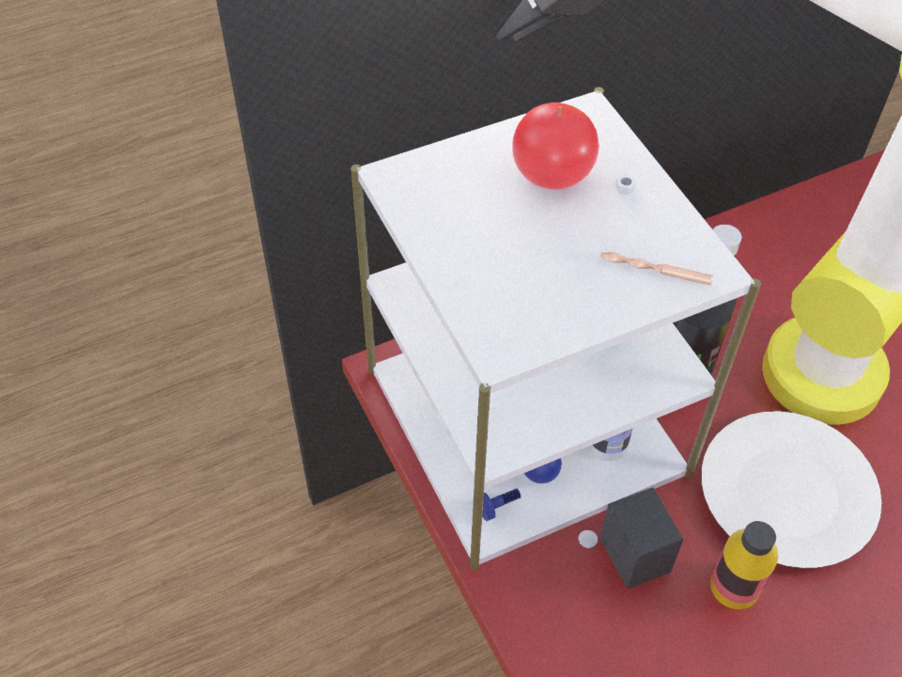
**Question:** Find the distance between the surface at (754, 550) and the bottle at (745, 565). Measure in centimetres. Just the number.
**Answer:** 2.3

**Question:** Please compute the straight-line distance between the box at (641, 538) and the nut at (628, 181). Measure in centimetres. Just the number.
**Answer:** 34.6

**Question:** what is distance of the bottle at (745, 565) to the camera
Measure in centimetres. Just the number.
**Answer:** 108.2

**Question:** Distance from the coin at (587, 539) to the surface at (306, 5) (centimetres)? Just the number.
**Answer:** 64.7

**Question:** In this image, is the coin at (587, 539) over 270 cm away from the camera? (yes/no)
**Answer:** no

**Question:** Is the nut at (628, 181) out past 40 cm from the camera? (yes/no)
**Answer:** yes

